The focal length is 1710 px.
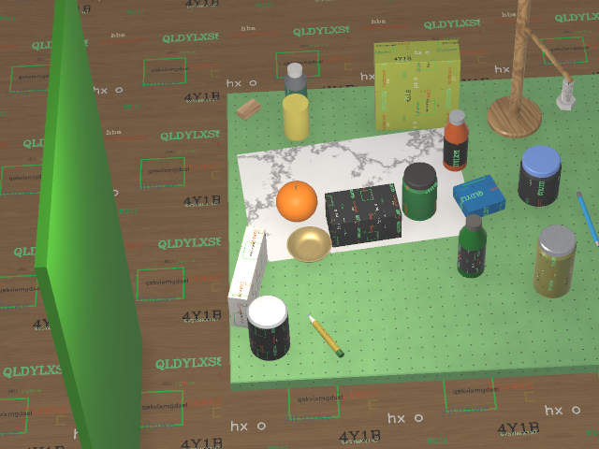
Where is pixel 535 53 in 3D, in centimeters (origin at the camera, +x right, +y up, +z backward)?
(66.5, 48.1, -481.8)

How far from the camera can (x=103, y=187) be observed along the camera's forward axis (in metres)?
3.61

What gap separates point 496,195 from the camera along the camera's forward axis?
3304 mm

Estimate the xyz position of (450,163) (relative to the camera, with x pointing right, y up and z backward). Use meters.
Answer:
(0.297, 0.121, -3.369)

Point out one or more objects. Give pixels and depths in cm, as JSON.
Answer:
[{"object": "jar", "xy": [419, 191], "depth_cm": 323.9}, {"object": "block", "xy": [248, 109], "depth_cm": 349.0}]

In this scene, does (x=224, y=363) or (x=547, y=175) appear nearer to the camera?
(x=547, y=175)

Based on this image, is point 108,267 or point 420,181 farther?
point 108,267

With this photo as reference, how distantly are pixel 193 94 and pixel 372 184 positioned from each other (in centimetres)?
149.4

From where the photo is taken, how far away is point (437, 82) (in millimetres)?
3355

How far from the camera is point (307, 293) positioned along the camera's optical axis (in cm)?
321.3

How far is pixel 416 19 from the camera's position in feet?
16.15

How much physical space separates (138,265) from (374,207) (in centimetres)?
129.0

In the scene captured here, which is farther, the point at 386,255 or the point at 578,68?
the point at 578,68

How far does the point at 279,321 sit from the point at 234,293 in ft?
0.38

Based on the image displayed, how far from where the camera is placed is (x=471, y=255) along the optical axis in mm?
3166

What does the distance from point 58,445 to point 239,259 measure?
112.7cm

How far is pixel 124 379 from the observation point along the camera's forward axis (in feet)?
12.49

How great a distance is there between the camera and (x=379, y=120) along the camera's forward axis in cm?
343.7
